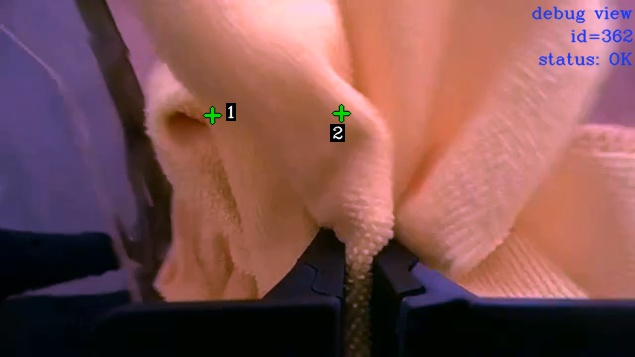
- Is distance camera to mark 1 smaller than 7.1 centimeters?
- no
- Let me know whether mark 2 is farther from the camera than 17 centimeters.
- no
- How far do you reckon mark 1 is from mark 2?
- About 4.0 centimeters, straight-line.
